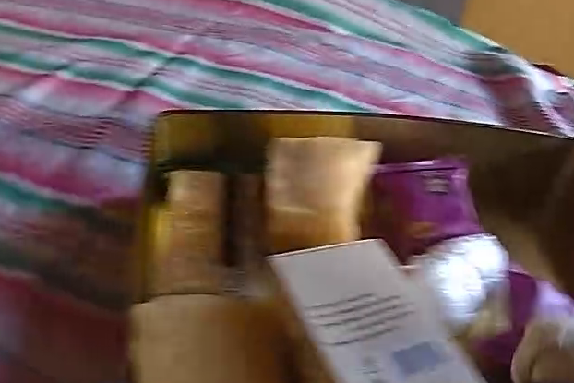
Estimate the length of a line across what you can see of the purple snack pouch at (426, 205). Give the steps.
True size ≈ 5.6 cm
Edges: (372, 218), (470, 195)
Size in the image = √((470 - 372)² + (218 - 195)²) = 101 px
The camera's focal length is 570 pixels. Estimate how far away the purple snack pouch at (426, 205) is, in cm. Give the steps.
Distance = focal length · true size / size in the image = 570 · 5.6 / 101 = 31.6 cm
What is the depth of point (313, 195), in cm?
25.7
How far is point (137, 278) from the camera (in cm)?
21.6
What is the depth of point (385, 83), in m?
0.441
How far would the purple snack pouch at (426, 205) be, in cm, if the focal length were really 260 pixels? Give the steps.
Distance = focal length · true size / size in the image = 260 · 5.6 / 101 = 14.4 cm
